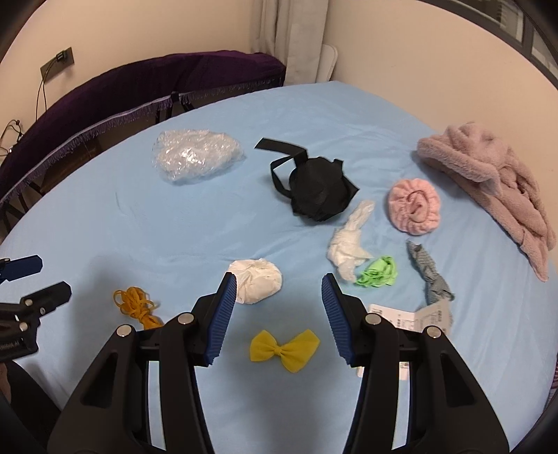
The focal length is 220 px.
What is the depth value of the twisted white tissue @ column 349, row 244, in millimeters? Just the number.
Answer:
228
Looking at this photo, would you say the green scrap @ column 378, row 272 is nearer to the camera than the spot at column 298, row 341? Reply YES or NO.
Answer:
NO
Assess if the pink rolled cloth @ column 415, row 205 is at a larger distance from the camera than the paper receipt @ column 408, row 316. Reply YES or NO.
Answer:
YES
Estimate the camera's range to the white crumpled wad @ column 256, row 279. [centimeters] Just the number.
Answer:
21.8
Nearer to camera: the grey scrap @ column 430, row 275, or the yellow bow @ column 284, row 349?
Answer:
yellow bow
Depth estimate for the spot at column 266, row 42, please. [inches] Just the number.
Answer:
29.4
